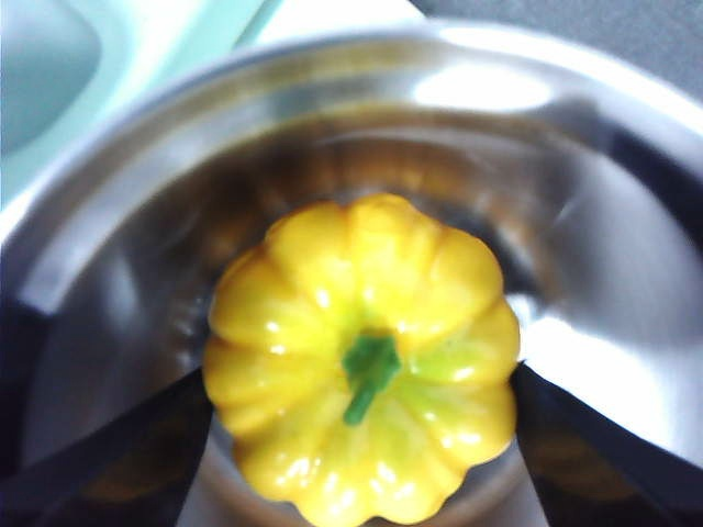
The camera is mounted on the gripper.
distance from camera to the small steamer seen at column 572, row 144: 5 inches
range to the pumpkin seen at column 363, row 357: 4 inches
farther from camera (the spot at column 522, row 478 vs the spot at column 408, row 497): The spot at column 522, row 478
